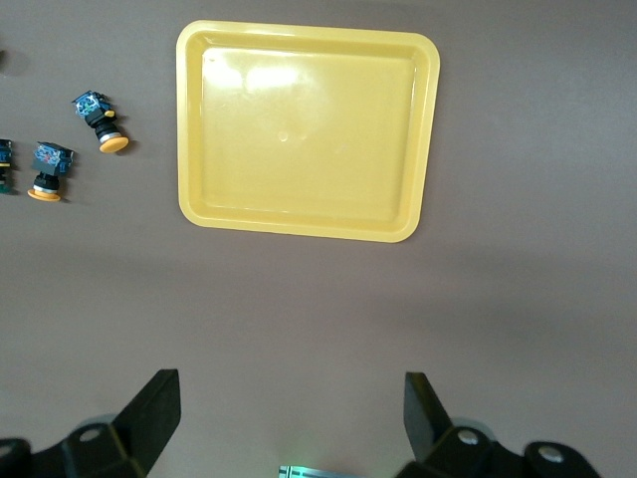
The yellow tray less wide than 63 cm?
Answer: yes
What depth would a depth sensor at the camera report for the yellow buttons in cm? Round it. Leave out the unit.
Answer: 54
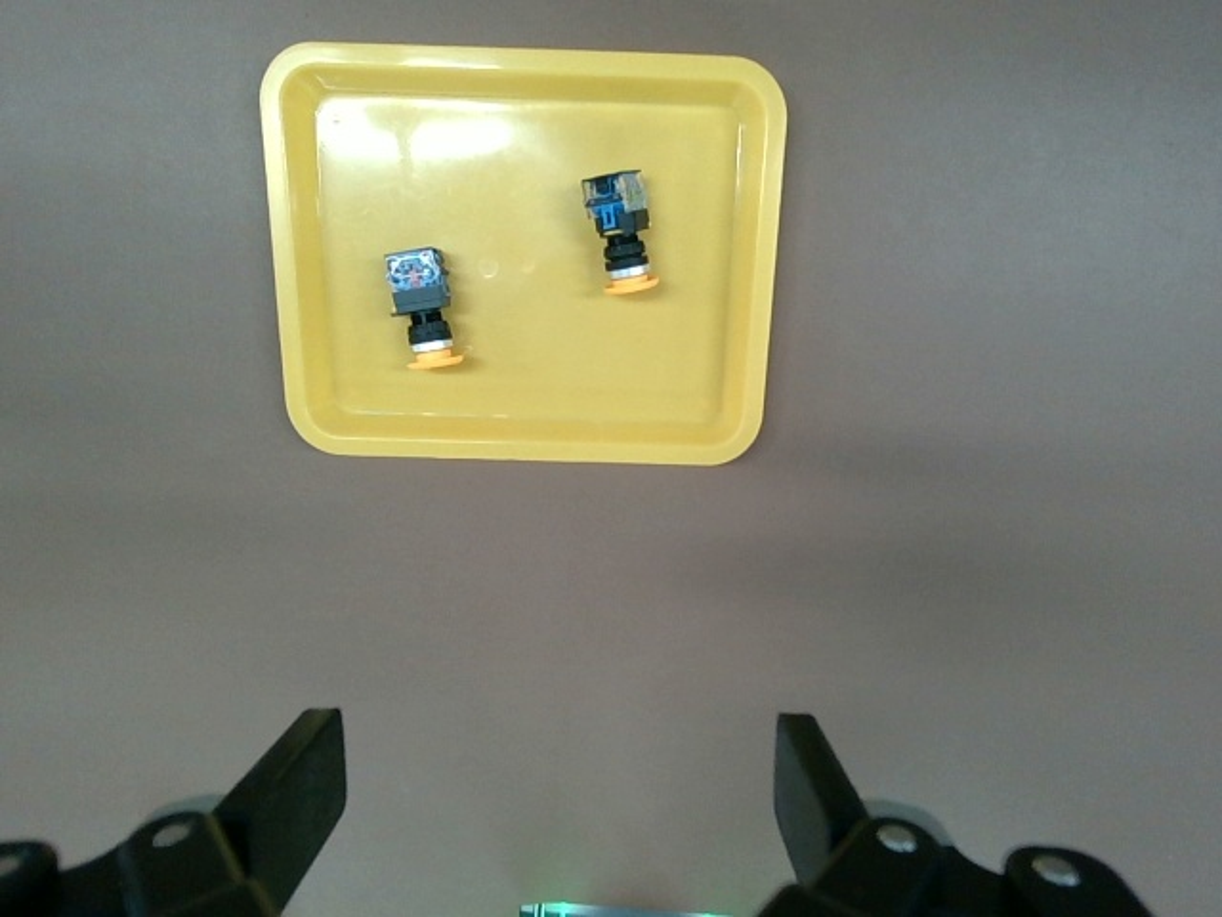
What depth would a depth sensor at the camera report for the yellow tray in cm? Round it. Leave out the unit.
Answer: 50
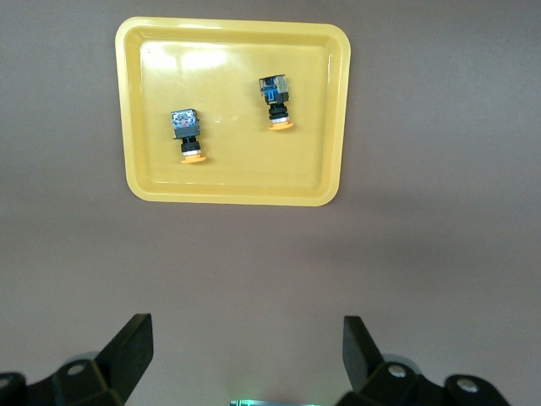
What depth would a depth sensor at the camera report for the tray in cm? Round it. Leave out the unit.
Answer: 52
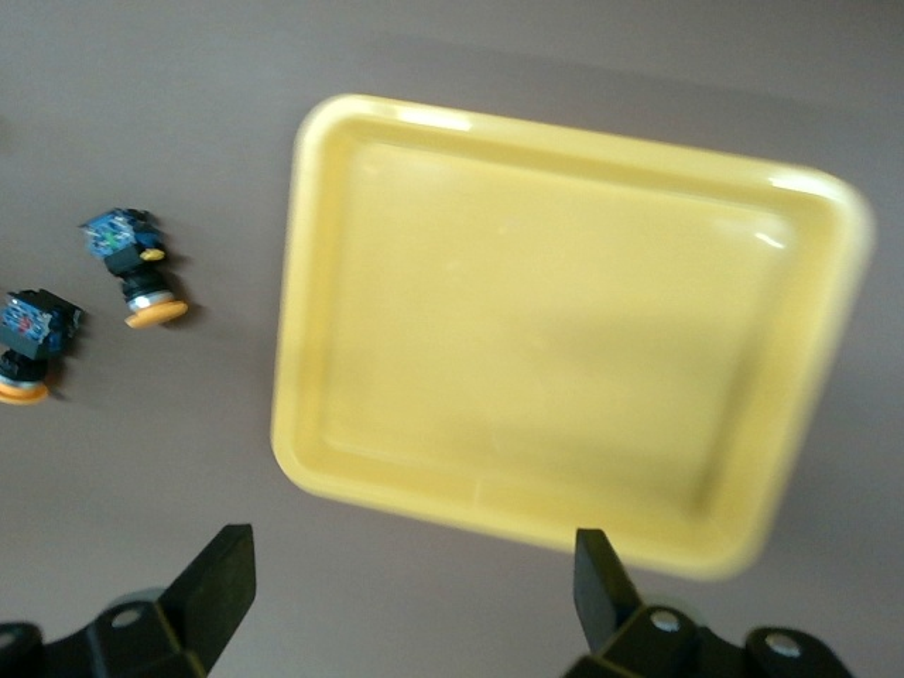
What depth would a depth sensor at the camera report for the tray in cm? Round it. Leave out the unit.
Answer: 37
